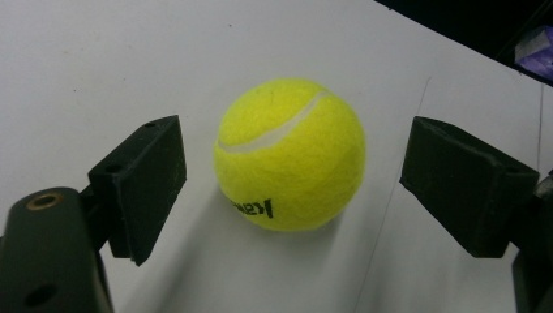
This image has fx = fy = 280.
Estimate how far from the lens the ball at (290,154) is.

Around 9.7 cm.

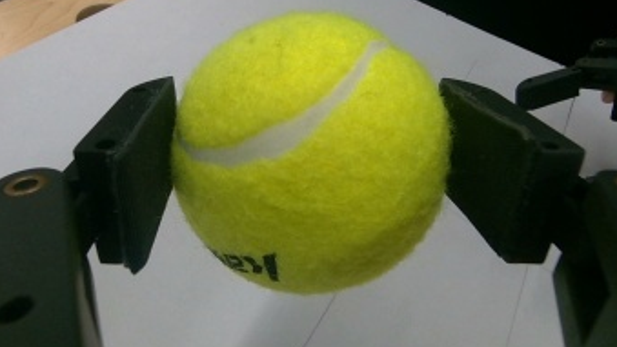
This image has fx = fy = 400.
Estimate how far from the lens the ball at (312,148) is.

Around 6.4 cm.

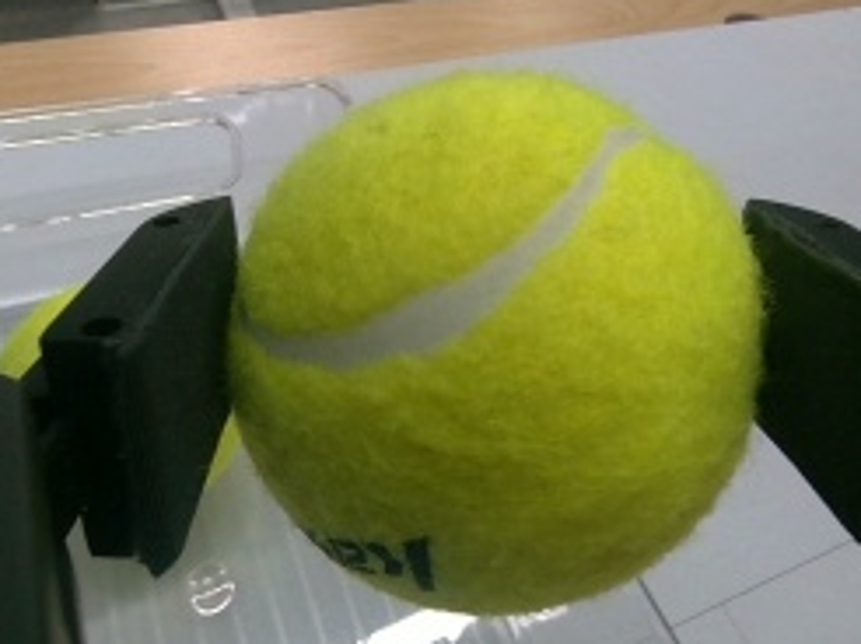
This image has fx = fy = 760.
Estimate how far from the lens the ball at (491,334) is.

Around 6.4 cm.

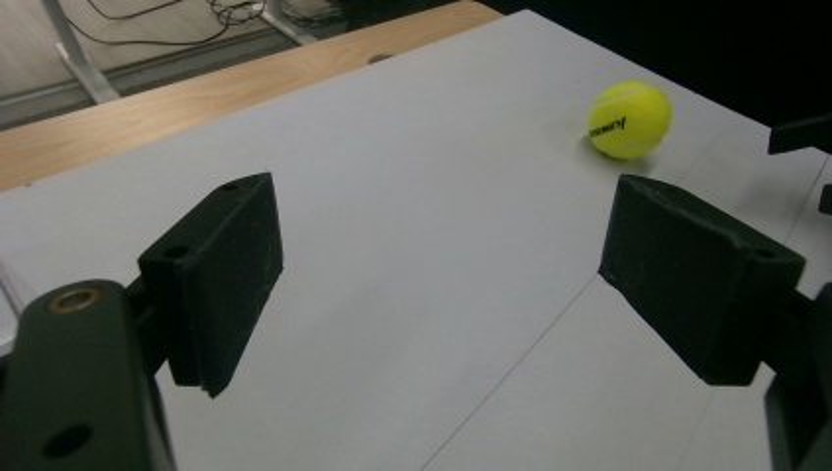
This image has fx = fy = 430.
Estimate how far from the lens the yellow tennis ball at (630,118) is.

Around 34.9 cm.

